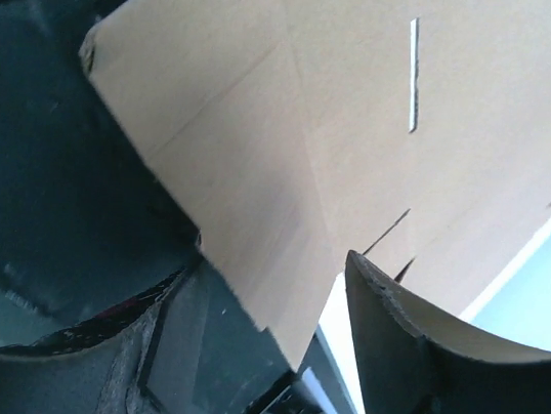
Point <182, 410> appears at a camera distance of 10.9 cm.
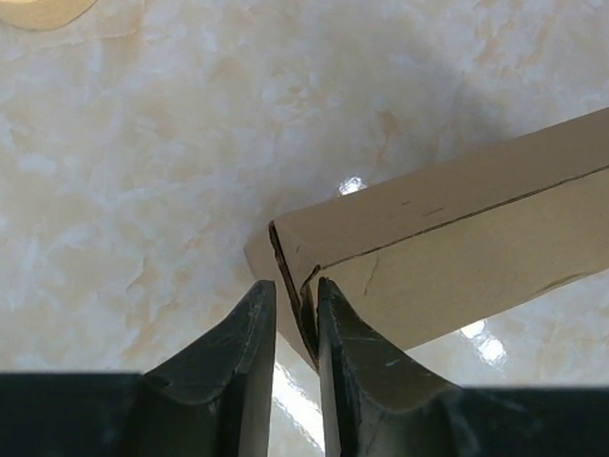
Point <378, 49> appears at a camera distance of 38.8 cm.
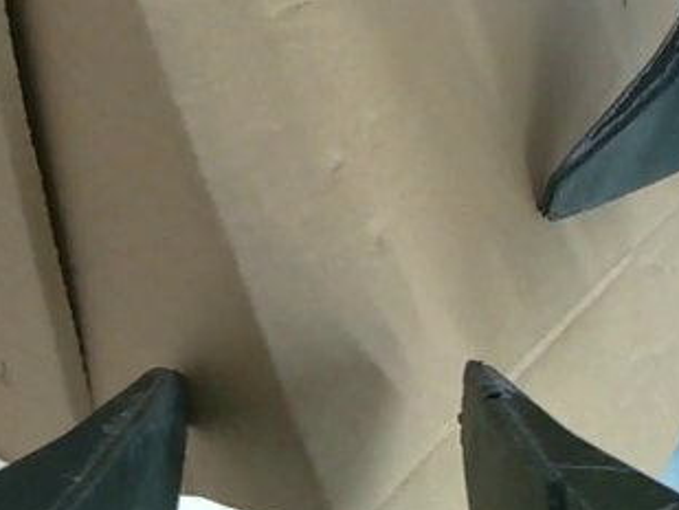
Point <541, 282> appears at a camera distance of 20.3 cm.
